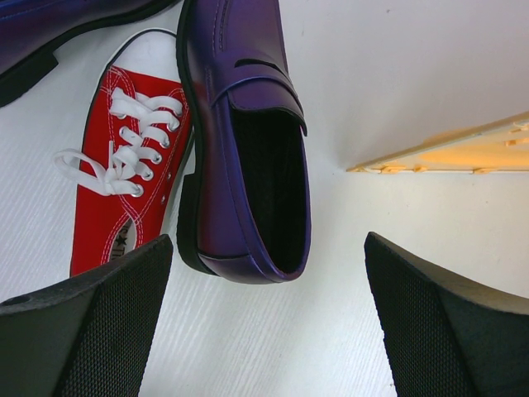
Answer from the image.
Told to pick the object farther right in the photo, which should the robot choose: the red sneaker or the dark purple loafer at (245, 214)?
the dark purple loafer
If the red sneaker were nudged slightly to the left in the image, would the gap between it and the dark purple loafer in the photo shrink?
no
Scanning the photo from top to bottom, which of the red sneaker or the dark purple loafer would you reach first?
the red sneaker
